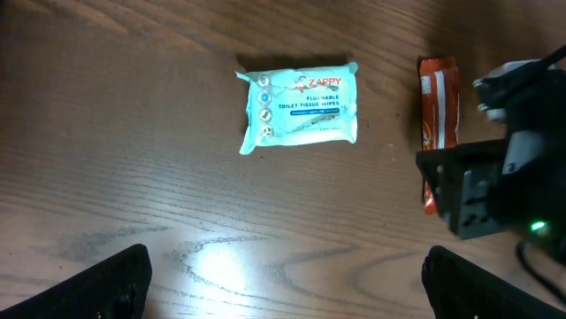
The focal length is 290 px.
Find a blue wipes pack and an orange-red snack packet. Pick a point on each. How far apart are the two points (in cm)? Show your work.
Blue wipes pack: pixel (302, 110), depth ≈ 27.5 cm
Orange-red snack packet: pixel (439, 73), depth ≈ 33.0 cm
Gap in the image plane ≈ 17.0 cm
Depth gap = 33.0 − 27.5 = 5.5 cm
Straight-line distance = √(gap in the image plane² + depth gap²) = √(17.0² + 5.5²) = 17.9 cm
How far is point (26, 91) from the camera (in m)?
0.25
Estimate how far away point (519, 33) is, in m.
0.35
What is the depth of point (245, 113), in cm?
29.5
